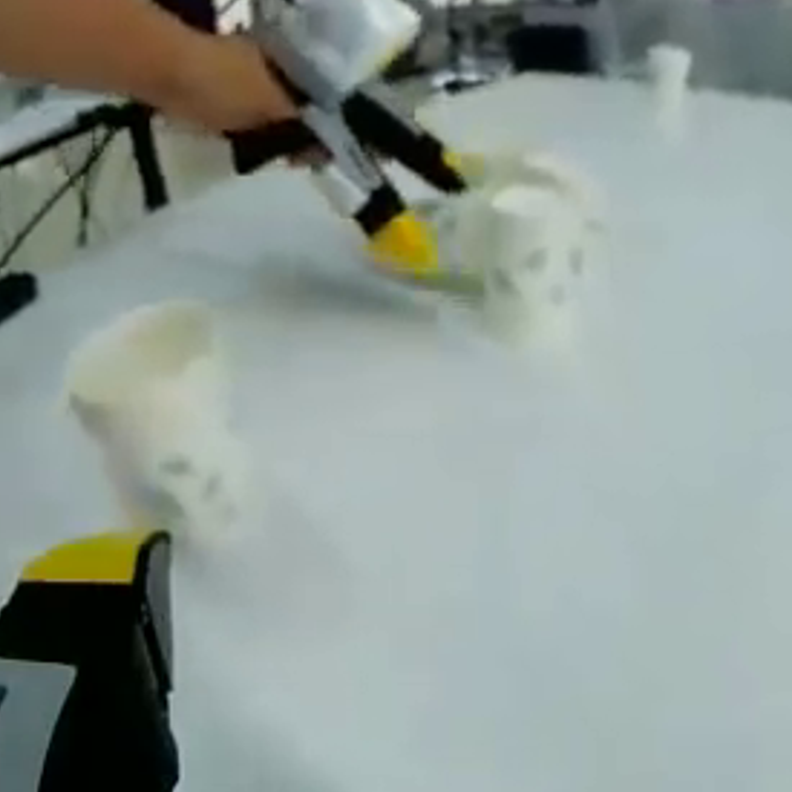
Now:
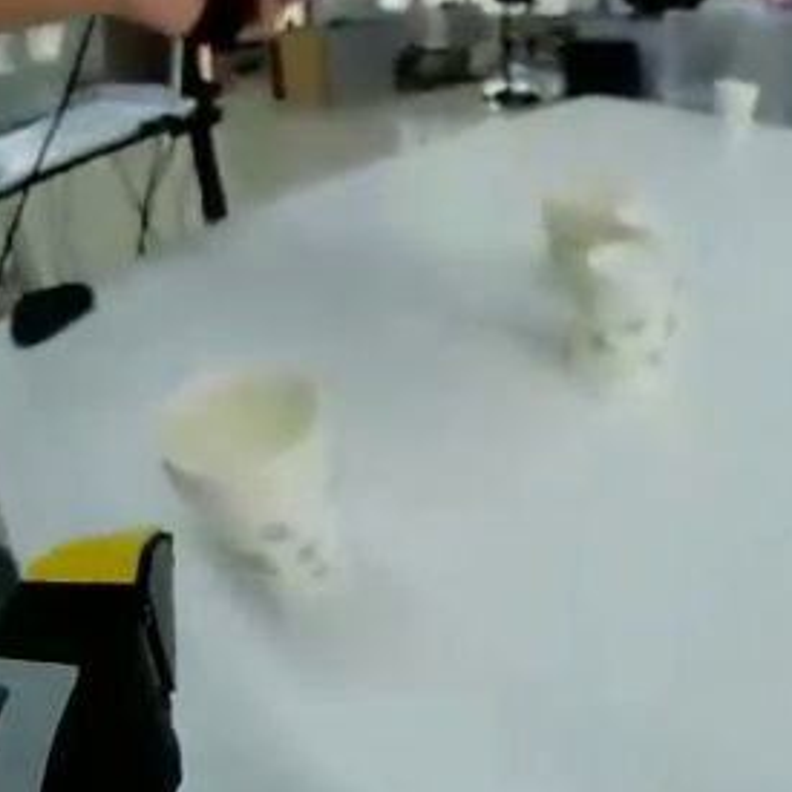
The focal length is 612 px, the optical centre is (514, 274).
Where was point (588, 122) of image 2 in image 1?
[522, 95]
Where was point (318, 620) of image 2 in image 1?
[234, 568]
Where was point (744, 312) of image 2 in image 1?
[672, 258]
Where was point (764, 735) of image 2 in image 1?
[698, 675]
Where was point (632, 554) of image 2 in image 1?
[550, 490]
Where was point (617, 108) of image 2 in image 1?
[553, 81]
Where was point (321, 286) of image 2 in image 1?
[252, 259]
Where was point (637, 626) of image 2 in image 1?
[556, 562]
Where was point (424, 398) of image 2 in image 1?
[346, 354]
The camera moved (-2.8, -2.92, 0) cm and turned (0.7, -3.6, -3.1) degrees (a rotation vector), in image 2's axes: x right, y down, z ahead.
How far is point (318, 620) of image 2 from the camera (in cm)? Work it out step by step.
Match in image 1: (234, 568)
Lens distortion: too large to triangulate
Depth by eye ≈ 23.3 cm
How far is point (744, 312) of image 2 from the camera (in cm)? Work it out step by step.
Match in image 1: (672, 258)
Lens distortion: too large to triangulate
Depth by eye ≈ 46.1 cm
